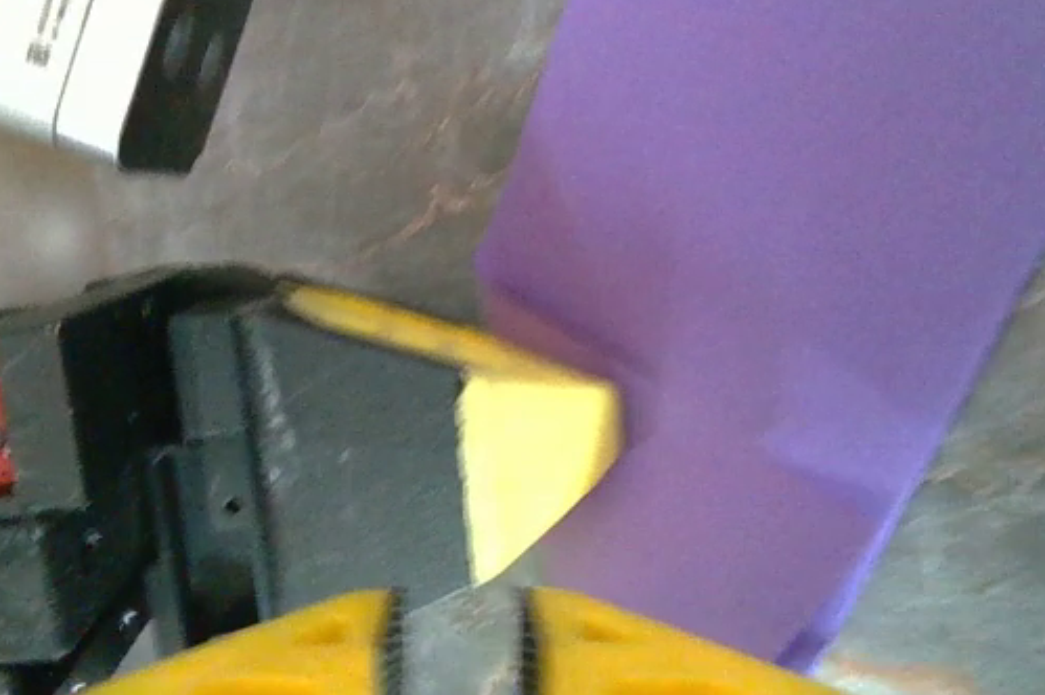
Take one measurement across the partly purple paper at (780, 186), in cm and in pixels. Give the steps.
Actual size ≈ 9.2 cm
Endpoints: (534, 104), (1029, 270)
Size in the image = √((1029 − 534)² + (270 − 104)²) = 522 px
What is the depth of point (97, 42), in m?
0.117
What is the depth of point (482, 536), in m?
0.130
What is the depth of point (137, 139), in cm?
12.5
